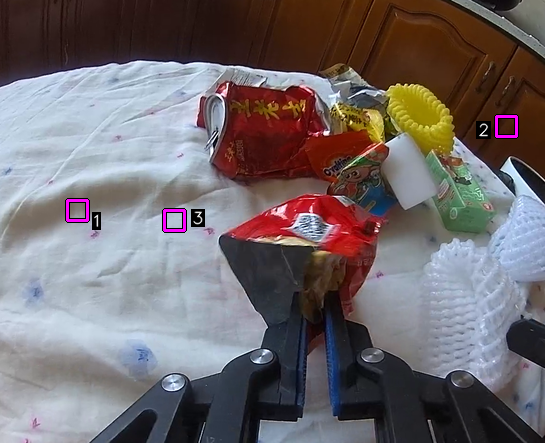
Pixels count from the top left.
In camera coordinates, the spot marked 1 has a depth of 18 cm.
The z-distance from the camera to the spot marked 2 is 59 cm.
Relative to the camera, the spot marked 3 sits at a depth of 20 cm.
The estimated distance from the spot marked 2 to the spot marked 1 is 92 cm.
